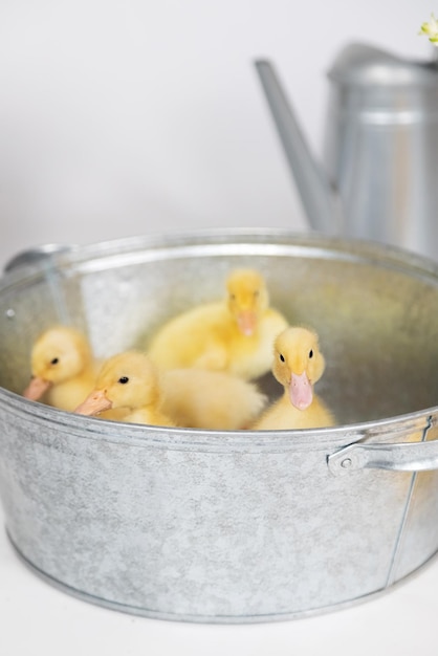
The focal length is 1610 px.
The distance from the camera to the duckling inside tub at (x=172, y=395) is 91 cm.
